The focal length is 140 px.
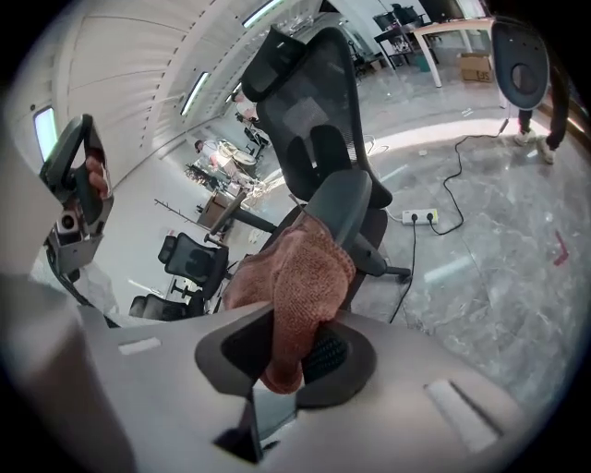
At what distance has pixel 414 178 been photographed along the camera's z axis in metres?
0.739

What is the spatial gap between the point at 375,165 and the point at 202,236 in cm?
319.5

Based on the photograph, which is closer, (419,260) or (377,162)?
(419,260)

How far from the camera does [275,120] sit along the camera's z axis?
491 mm

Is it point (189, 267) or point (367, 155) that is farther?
point (189, 267)

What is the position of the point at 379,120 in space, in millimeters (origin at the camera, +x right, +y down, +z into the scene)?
(1068, -1383, 1276)

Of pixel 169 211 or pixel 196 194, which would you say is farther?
pixel 196 194

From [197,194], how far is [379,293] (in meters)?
4.085

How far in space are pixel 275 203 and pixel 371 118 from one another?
6.029ft

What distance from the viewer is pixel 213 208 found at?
2967mm

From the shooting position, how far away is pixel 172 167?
2899mm

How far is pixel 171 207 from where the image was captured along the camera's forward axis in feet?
8.087

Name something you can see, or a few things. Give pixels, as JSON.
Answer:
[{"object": "cloth", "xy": [299, 278]}, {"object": "grey armrest", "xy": [343, 199]}]

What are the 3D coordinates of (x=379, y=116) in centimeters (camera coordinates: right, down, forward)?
(111.2, -148.7, 130.8)

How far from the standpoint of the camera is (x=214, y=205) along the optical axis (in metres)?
2.987

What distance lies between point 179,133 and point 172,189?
250.5 cm

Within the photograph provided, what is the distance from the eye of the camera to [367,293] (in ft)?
2.202

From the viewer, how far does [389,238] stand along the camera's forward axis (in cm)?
72.7
